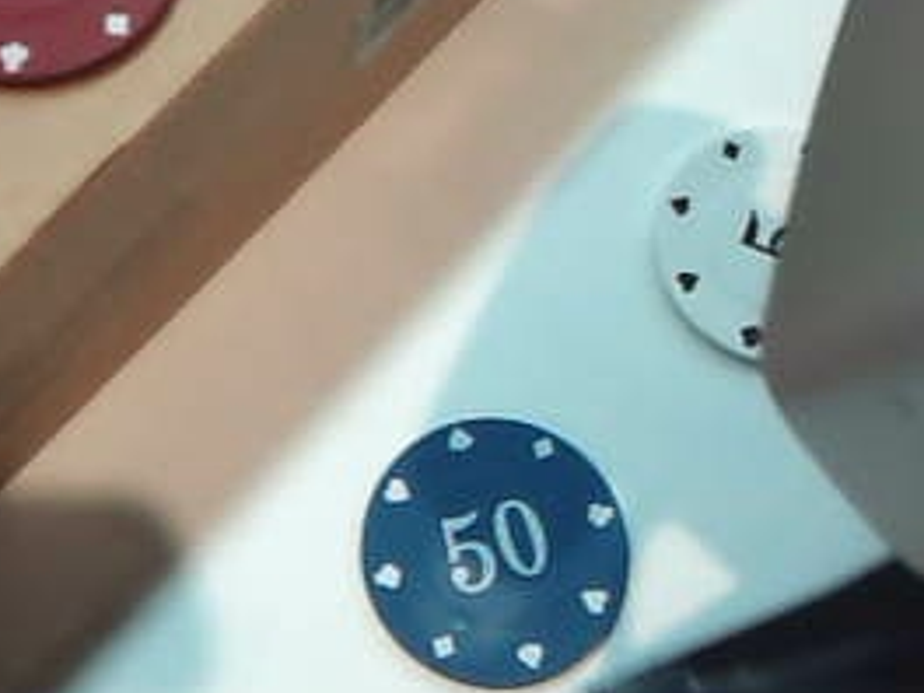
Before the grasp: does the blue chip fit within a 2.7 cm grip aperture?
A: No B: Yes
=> A
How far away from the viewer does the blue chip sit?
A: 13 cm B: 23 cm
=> B
